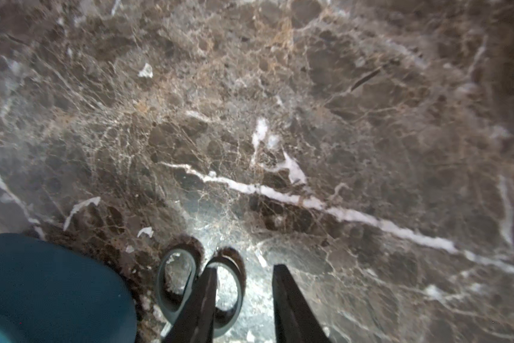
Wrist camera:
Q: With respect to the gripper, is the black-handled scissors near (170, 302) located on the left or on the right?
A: Left
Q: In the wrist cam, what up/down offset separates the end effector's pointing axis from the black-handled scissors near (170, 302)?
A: 52 millimeters down
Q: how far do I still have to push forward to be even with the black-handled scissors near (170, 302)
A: 20 millimeters
